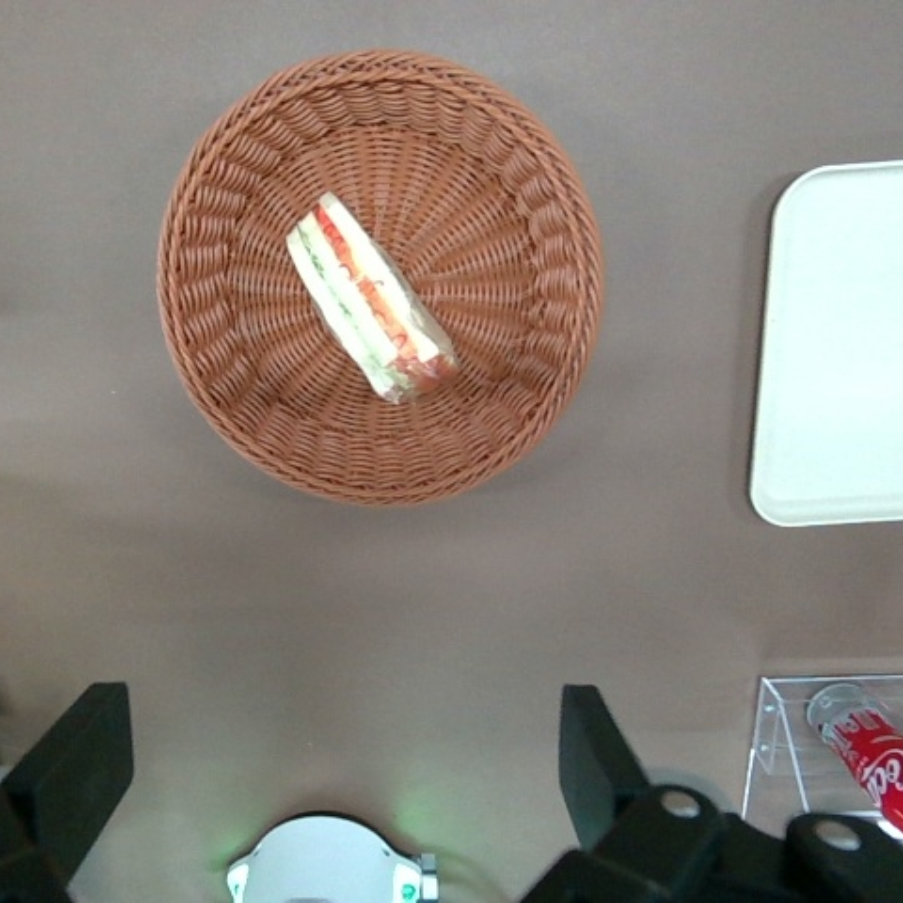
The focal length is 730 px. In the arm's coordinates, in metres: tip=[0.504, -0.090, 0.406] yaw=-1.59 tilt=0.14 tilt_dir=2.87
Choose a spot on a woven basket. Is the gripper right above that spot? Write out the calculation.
Woven basket: at (444, 168)
Going straight down, the gripper lands at: (404, 372)
Gap right in the image ~ 0.029 m
Gap up in the image ~ 0.142 m
Image right, in the arm's axes = (cos(yaw), sin(yaw)) = (cos(-1.59), sin(-1.59)) = (-0.019, -1.000)
Image up, in the arm's axes = (-sin(yaw), cos(yaw)) = (1.000, -0.019)
Move = gap right * image right + gap up * image up = 0.029 * (-0.019, -1.000) + 0.142 * (1.000, -0.019) = (0.141, -0.032) m
Goal = tip + move = (0.504, -0.090) + (0.141, -0.032) = (0.645, -0.122) m
Distance to move = sqrt(0.141**2 + (-0.032)**2) = 0.145 m
Lined up (within 0.02 m)? 0.145 >= 0.02, so no
